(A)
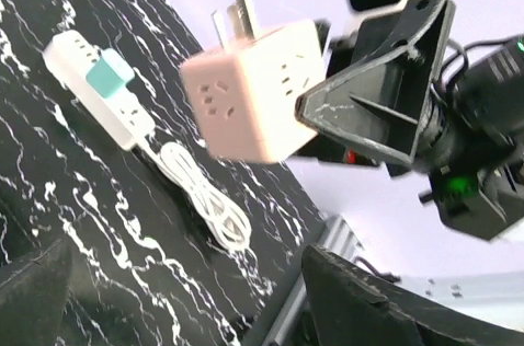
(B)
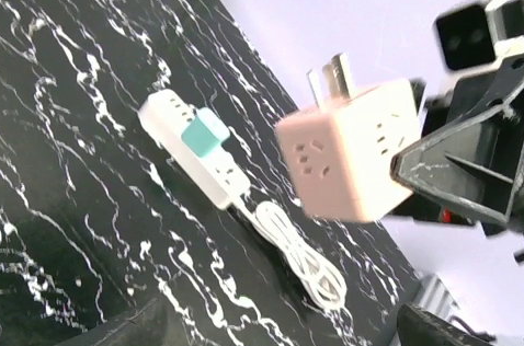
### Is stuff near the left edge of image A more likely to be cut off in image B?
no

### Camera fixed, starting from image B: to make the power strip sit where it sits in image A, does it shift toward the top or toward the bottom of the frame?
toward the top

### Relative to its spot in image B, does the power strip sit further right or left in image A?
left

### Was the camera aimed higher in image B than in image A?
yes

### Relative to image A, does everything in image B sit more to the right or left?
right

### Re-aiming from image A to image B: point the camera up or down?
up

